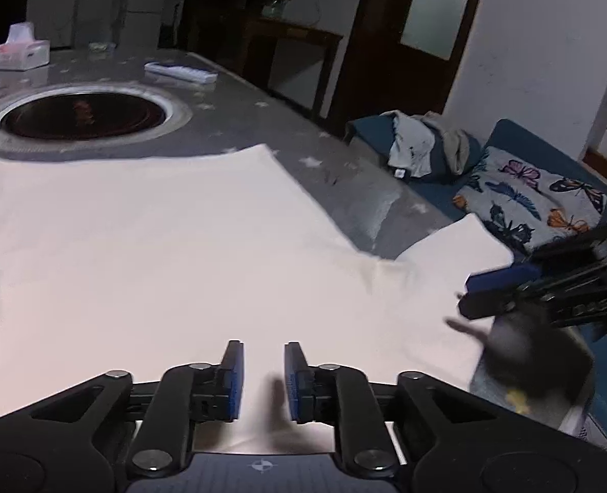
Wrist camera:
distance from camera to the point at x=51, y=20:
3166 mm
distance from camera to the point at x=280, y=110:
615 mm
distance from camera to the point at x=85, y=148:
349 mm
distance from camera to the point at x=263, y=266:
254 mm
